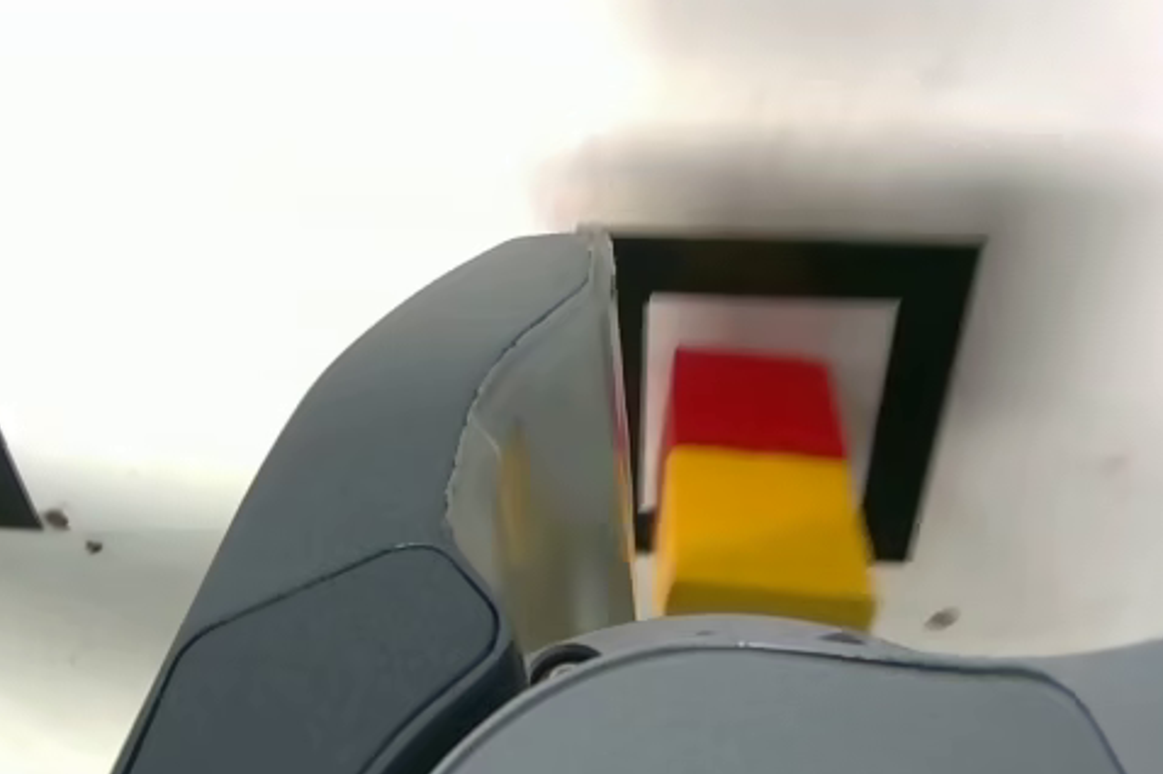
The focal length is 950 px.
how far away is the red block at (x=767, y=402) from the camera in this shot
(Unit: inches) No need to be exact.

Approximately 9 in.

